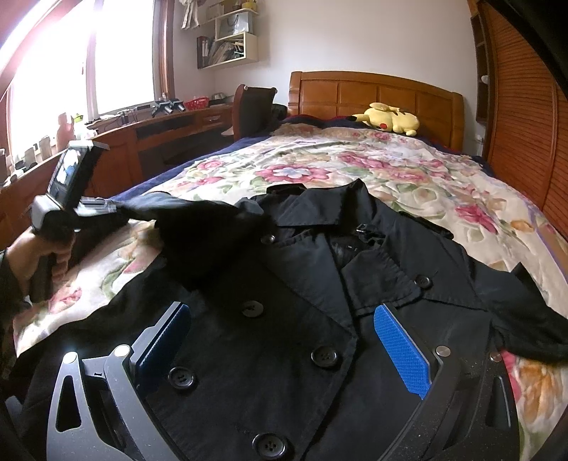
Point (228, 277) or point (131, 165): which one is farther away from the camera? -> Point (131, 165).
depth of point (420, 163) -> 787 mm.
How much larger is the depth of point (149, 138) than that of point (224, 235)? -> 671 mm.
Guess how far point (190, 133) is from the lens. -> 1247 mm.
